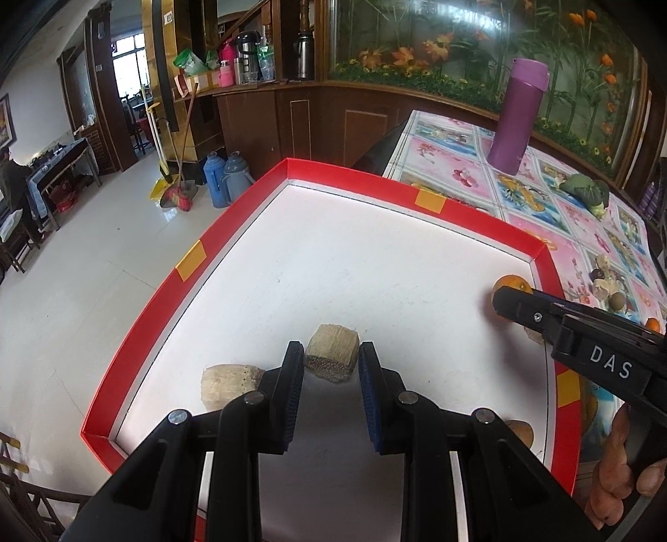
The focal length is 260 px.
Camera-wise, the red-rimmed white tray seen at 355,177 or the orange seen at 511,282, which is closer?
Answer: The orange
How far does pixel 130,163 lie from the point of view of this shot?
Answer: About 2.336m
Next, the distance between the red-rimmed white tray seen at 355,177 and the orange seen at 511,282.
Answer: About 0.152m
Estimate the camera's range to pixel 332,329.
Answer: About 0.118m
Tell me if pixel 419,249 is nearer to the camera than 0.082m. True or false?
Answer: False
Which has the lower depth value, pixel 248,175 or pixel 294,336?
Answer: Pixel 294,336
